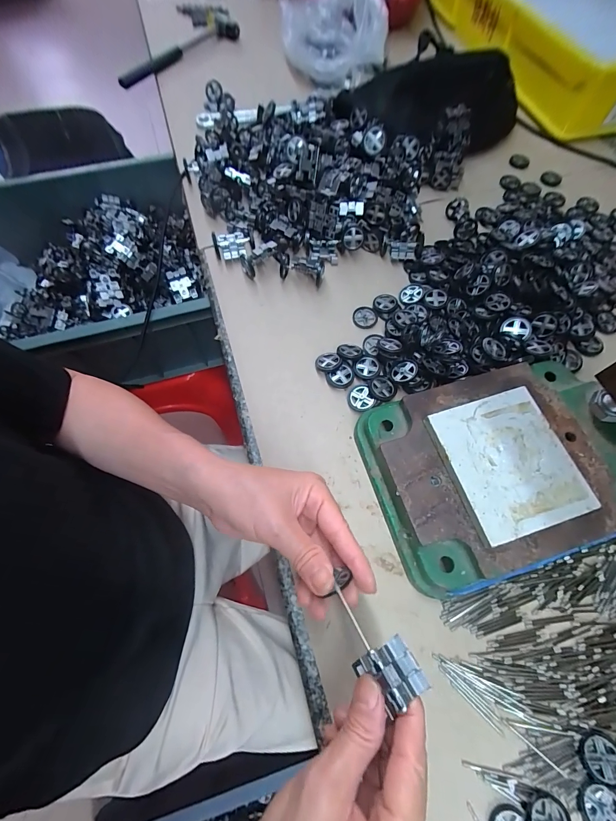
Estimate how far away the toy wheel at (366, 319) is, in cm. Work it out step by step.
Edge pixels: (352, 318), (378, 318)
Actual size ~ 2.9 cm
Size in the image = 378 - 352 = 26 px
Focal length ~ 340 px
Depth = focal length * actual size / size in the image = 340 * 2.9 / 26 = 37.9 cm
